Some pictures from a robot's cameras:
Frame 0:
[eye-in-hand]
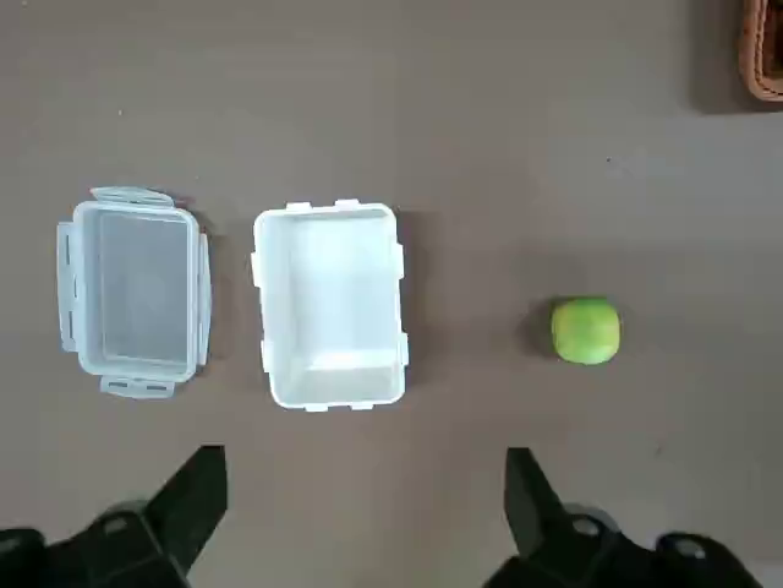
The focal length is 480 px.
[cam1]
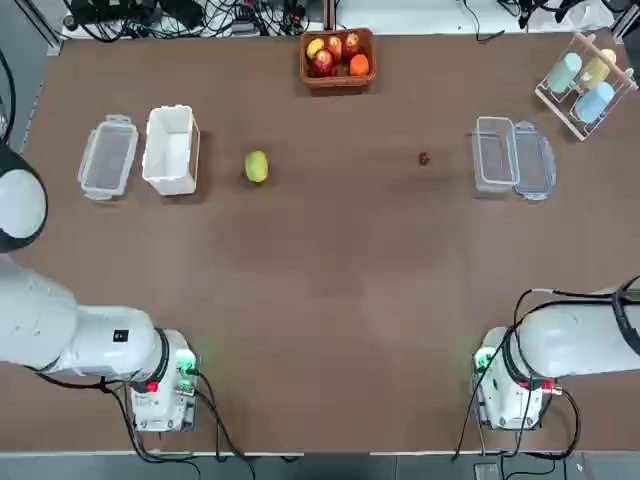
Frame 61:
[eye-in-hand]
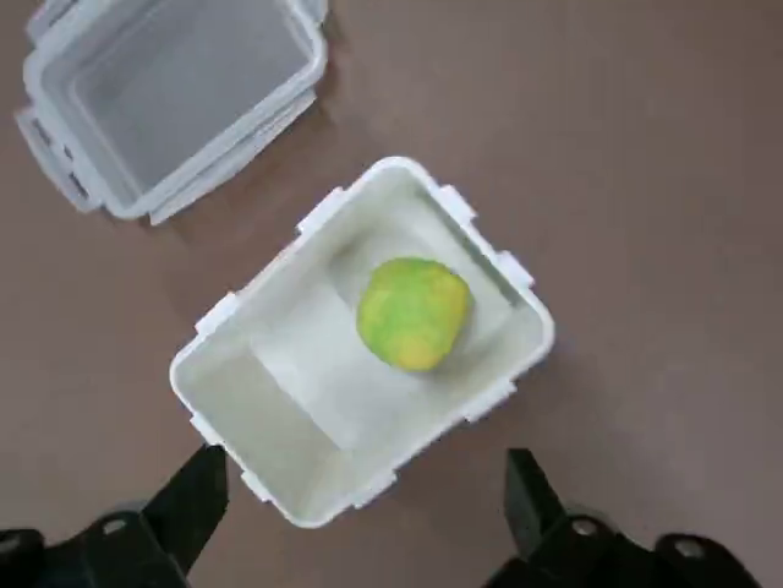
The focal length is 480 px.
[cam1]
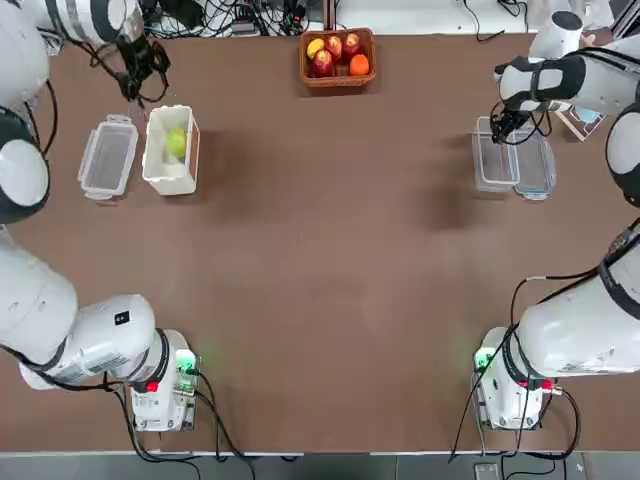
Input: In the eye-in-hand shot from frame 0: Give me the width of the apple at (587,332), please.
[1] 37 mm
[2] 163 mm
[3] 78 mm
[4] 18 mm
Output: 3
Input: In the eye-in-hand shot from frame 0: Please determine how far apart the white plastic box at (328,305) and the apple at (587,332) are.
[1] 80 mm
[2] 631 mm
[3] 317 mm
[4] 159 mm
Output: 3
